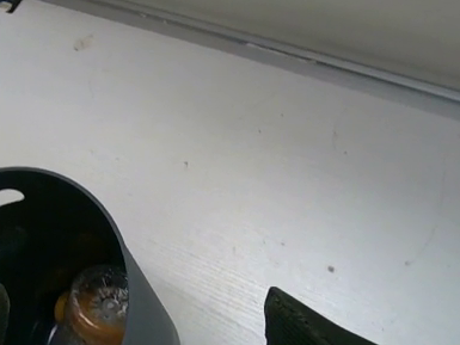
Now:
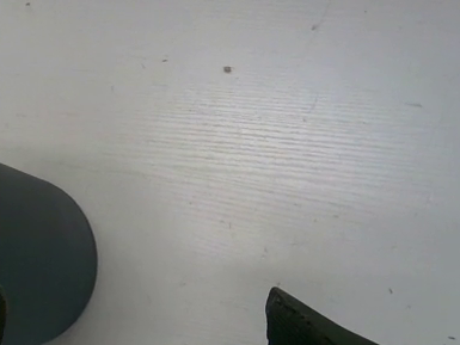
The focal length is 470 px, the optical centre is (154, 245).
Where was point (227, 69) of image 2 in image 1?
[331, 269]
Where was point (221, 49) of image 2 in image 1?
[329, 252]
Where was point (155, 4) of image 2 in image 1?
[287, 201]
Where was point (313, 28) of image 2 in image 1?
[405, 263]
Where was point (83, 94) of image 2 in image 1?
[208, 245]
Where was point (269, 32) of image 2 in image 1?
[370, 254]
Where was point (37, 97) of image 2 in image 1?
[170, 233]
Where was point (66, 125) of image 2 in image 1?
[186, 263]
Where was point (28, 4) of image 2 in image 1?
[186, 163]
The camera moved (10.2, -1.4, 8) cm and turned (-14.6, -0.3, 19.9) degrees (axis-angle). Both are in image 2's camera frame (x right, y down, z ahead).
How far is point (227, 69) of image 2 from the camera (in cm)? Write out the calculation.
In image 1: (331, 269)
Lens distortion: small
Without the rotation = (331, 269) rotated by (14.6, 0.3, -19.9) degrees = (317, 85)
Parallax in x = 317 - 227 = 90 px
Pixels from centre = 317 - 154 = 163 px
Depth = (focal length * move right - pixels from centre * move ahead) / parallax = (470 * 10.2 - 163 * 8) / 90 = (4794 - 1304) / 90 = 3490 / 90 = 38.8 cm
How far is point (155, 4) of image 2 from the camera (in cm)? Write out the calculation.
In image 1: (287, 201)
Lens distortion: small
Without the rotation = (287, 201) rotated by (14.6, 0.3, -19.9) degrees = (253, 29)
Parallax in x = 253 - 155 = 98 px
Pixels from centre = 253 - 154 = 99 px
Depth = (focal length * move right - pixels from centre * move ahead) / parallax = (470 * 10.2 - 99 * 8) / 98 = (4794 - 792) / 98 = 4002 / 98 = 40.8 cm
